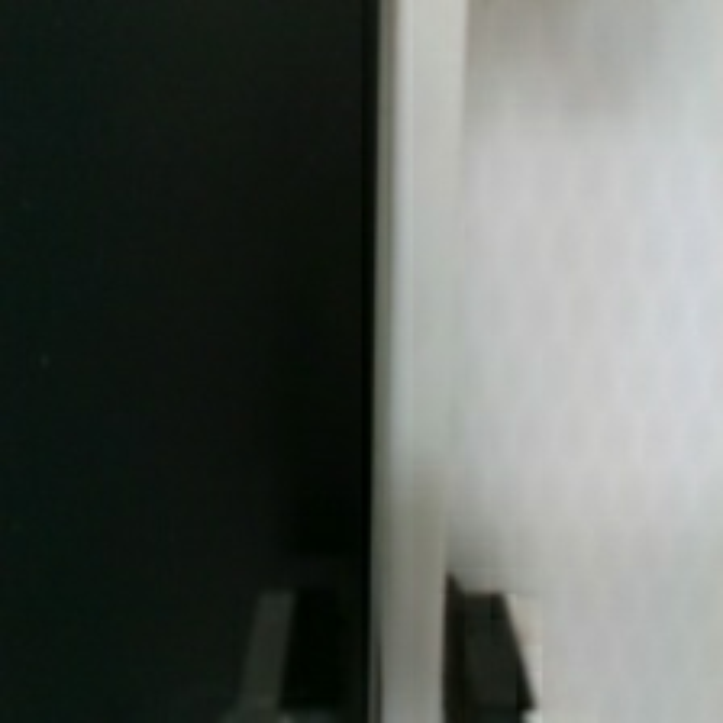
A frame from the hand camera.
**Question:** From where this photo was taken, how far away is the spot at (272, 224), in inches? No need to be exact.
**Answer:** 3 in

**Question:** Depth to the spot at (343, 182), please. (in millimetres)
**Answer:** 81 mm

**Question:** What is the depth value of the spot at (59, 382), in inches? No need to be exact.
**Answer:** 3 in

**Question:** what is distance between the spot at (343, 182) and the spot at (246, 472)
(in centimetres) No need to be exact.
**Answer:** 3 cm

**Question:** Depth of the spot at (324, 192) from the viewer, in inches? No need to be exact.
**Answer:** 3 in

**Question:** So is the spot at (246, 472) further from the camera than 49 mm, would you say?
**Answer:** yes

